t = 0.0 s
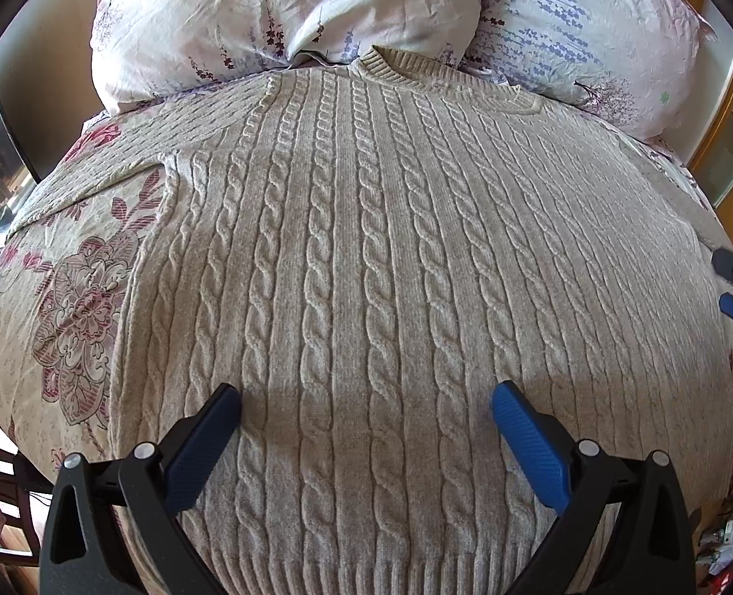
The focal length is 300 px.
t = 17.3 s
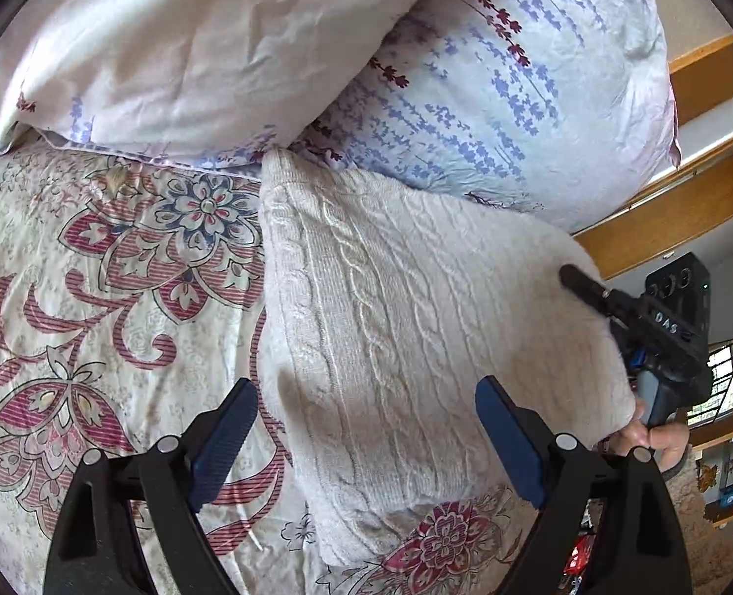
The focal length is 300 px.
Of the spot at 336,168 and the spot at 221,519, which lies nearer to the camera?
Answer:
the spot at 221,519
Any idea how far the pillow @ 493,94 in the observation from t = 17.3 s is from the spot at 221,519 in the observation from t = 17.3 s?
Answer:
~29.2 centimetres
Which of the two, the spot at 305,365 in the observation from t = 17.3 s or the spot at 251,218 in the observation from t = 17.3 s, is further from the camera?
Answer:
the spot at 251,218 in the observation from t = 17.3 s
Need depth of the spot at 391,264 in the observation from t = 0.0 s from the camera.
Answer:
~13.8 centimetres
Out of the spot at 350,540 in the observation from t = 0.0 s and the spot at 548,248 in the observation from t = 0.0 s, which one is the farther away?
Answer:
the spot at 548,248 in the observation from t = 0.0 s
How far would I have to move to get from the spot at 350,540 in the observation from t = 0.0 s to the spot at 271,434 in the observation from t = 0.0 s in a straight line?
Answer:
~4.9 centimetres
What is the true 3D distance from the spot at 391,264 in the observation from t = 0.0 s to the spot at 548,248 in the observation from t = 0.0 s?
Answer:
~9.4 centimetres
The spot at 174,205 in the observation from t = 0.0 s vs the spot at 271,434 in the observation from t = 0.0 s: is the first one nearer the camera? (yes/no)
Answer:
no
